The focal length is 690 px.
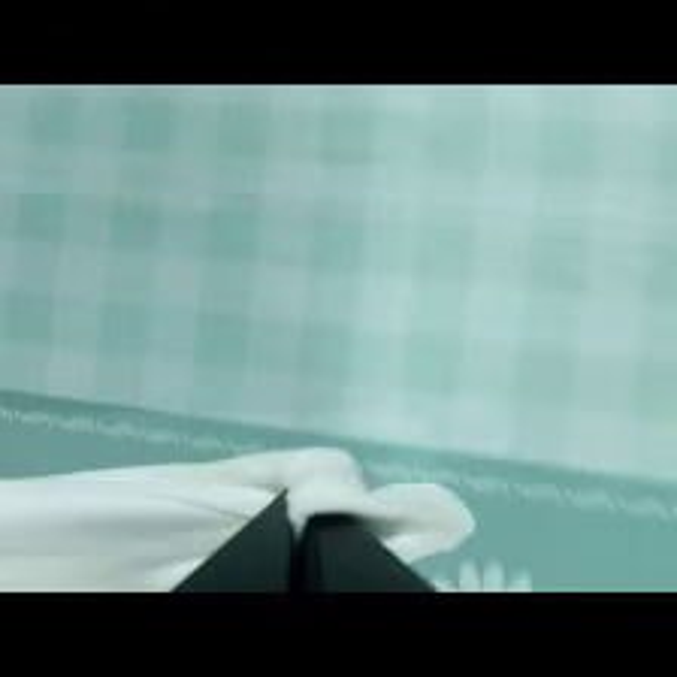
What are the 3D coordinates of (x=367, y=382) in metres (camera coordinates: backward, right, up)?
(-0.525, 0.056, -0.004)

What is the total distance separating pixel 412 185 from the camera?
0.53 meters

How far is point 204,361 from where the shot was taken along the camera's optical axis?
0.55 meters

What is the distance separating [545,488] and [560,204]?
21.1cm

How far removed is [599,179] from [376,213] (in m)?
0.17

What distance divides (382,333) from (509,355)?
9.5 centimetres

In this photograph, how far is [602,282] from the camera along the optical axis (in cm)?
50.8

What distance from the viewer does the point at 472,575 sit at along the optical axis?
50.5 centimetres

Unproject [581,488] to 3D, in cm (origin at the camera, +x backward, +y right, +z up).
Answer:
(-49.5, 20.6, -8.0)

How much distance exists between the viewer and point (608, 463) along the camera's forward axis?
0.49 metres

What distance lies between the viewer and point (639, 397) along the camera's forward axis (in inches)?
19.57

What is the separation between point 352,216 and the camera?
21.26 inches

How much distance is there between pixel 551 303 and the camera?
0.51 m

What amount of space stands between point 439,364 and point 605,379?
0.12m

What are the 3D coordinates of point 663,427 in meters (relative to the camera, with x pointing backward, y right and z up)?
(-0.492, 0.262, -0.036)

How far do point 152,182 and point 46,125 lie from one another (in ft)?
0.34

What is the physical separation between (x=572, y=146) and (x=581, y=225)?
60 mm

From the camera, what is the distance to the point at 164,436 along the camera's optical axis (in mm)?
548
